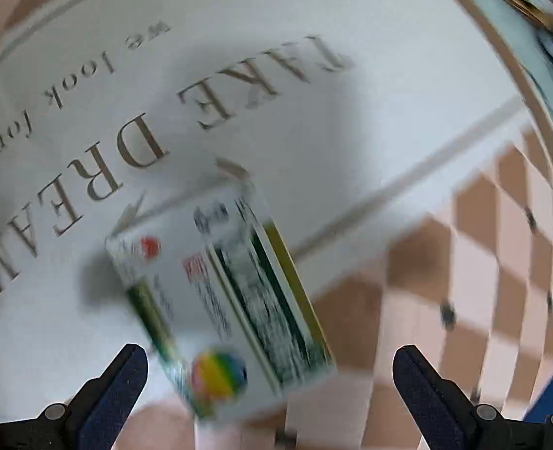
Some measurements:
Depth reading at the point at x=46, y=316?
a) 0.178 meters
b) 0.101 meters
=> b
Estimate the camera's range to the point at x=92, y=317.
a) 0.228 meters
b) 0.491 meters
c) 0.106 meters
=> c
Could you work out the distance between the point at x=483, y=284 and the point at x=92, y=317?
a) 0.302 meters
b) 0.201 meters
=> b
